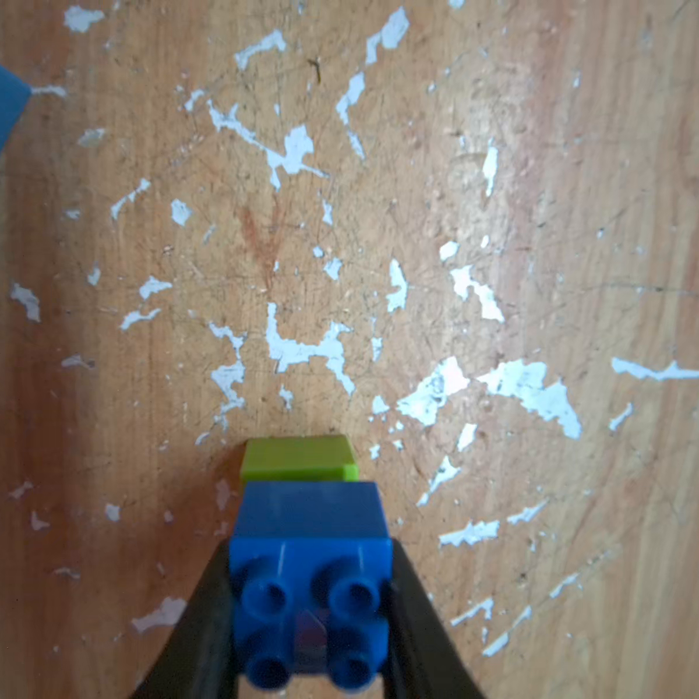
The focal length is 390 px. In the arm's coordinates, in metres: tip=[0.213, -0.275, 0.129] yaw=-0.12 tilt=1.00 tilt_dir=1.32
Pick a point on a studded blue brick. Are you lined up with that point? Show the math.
Studded blue brick: pixel (309, 544)
Spot straight below the gripper: (310, 559)
Offset right in the image ≈ -0.003 m
Offset up in the image ≈ 0.002 m
Image right, in the arm's axes = (cos(yaw), sin(yaw)) = (cos(-0.12), sin(-0.12)) = (0.993, -0.120)
Image up, in the arm's axes = (-sin(yaw), cos(yaw)) = (0.120, 0.993)
Move = offset right * image right + offset up * image up = -0.003 * (0.993, -0.120) + 0.002 * (0.120, 0.993) = (-0.003, 0.002) m
New position = tip + move = (0.213, -0.275) + (-0.003, 0.002) = (0.210, -0.273) m
Distance to move = sqrt((-0.003)^2 + 0.002^2) = 0.004 m
Lined up (within 0.02 m)? 0.004 < 0.02, so yes
